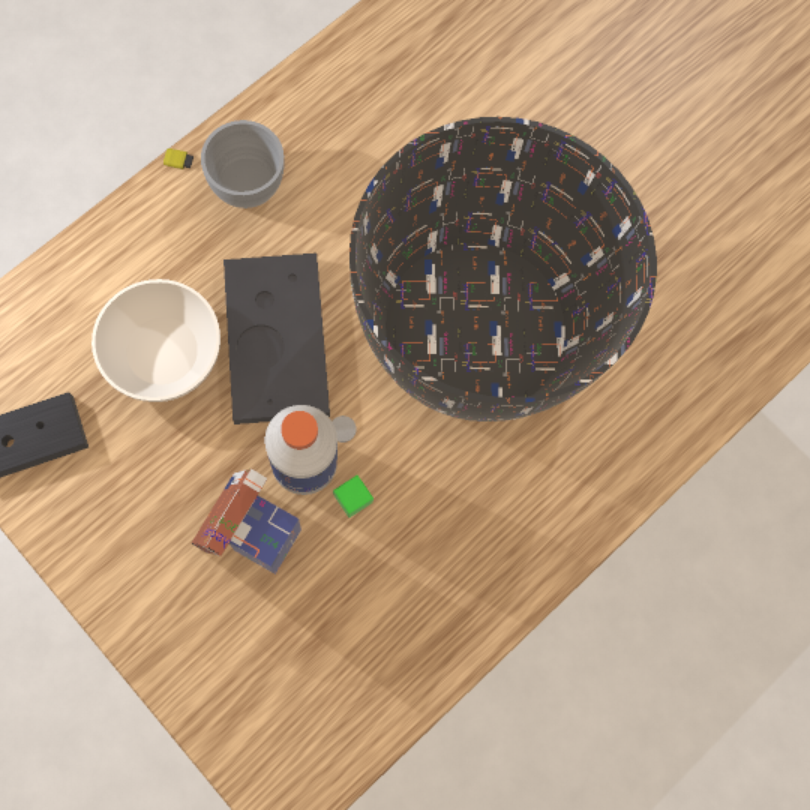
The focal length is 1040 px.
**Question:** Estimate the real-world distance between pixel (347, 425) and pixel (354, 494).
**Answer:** 0.075m.

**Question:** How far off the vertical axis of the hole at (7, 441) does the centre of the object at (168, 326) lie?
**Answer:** 0.164m.

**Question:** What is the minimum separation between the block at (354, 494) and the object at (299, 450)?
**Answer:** 0.010m.

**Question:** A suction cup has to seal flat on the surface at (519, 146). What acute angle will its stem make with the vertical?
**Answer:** 86°.

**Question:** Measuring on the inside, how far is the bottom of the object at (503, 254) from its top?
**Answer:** 0.176m.

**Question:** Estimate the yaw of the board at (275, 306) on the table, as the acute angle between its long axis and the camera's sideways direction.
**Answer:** 84°.

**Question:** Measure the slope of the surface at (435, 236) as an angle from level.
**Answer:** 71°.

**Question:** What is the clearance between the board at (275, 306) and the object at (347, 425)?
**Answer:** 0.004m.

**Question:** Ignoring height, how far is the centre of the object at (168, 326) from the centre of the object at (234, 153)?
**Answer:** 0.195m.

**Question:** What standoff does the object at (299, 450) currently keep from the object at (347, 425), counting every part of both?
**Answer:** 0.005m.

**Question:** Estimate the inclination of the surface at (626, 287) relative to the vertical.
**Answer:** 7°.

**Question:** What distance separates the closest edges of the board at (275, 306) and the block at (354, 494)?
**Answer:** 0.066m.

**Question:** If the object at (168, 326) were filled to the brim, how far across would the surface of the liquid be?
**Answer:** 0.112m.

